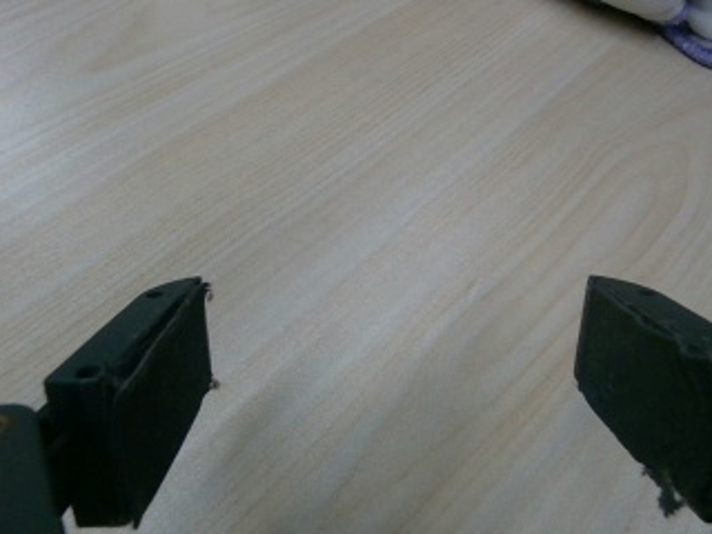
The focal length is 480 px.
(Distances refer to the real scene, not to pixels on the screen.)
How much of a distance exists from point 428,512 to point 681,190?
139 mm

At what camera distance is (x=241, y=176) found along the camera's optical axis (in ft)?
0.527

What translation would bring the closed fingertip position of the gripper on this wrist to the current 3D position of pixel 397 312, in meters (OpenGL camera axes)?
(0.002, -0.005, -0.024)

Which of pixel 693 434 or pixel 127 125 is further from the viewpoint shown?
pixel 127 125

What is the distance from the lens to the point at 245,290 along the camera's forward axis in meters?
0.139

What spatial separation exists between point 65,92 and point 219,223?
0.285 ft

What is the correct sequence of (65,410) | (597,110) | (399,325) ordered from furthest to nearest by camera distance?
1. (597,110)
2. (399,325)
3. (65,410)

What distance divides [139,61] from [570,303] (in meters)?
0.180

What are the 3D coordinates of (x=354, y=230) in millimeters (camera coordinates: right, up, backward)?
(0, 11, -152)

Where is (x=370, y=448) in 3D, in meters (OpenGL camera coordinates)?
(0.004, -0.045, -0.119)

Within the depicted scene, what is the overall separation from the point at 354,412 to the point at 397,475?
0.018 metres

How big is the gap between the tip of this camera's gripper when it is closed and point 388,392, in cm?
2.8

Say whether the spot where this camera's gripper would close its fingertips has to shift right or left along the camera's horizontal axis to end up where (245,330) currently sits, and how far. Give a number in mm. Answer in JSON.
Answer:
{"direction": "left", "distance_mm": 40}

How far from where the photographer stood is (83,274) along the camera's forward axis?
0.457 ft

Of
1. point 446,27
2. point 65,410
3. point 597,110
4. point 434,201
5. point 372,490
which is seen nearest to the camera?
point 65,410

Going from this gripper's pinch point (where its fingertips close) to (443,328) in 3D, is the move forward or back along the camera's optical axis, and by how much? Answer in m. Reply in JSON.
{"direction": "forward", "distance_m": 0.023}

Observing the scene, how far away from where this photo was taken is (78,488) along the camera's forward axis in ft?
0.209

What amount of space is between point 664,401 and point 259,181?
128 mm

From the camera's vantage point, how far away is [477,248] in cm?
15.0

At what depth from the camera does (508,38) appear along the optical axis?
0.206 meters

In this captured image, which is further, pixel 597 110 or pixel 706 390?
pixel 597 110

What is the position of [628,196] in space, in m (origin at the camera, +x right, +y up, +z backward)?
(0.093, 0.024, -0.164)

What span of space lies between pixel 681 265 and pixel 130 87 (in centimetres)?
20.1

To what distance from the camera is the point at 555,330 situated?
137mm

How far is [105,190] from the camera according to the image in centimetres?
15.5

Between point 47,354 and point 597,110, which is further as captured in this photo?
point 597,110

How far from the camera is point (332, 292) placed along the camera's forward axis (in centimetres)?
14.0
